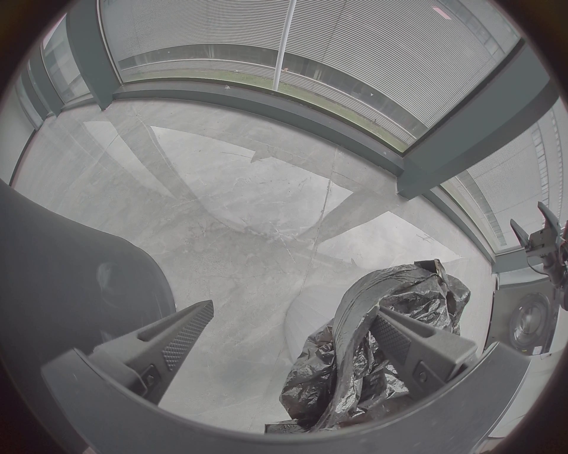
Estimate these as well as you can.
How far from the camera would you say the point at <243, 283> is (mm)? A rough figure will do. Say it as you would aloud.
three hundred eleven millimetres
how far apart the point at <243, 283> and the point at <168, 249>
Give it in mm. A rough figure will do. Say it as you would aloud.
one hundred eighty-nine millimetres
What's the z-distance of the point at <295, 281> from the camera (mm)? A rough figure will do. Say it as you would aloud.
three hundred thirty-two millimetres
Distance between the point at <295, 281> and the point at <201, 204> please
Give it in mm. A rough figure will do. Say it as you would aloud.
two hundred eighty-three millimetres
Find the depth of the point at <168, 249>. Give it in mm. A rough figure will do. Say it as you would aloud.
two hundred ninety-six millimetres
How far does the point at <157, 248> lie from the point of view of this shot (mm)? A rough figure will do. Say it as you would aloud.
two hundred ninety millimetres
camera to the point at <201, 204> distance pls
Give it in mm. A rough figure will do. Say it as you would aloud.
three hundred thirty-six millimetres
